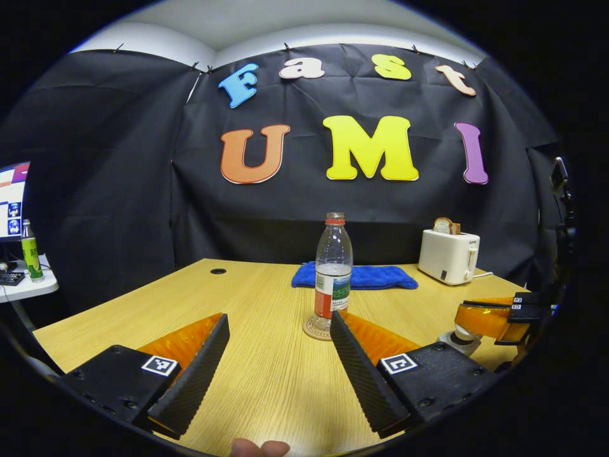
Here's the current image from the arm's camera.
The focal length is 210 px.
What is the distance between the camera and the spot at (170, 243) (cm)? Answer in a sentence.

Looking through the camera, the spot at (170, 243) is about 69.9 cm away.

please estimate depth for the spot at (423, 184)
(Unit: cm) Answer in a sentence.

From the viewpoint of this photo, the spot at (423, 184) is 62.1 cm away.

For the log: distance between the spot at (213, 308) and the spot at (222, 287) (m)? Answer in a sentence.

The actual distance between the spot at (213, 308) and the spot at (222, 287) is close to 0.114 m.

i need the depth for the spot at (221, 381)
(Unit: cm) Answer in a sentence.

In this image, the depth of the spot at (221, 381) is roughly 15.2 cm.

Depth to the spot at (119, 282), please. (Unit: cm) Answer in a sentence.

The spot at (119, 282) lies at roughly 47.7 cm from the camera.

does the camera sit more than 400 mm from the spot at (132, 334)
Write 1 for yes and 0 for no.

0

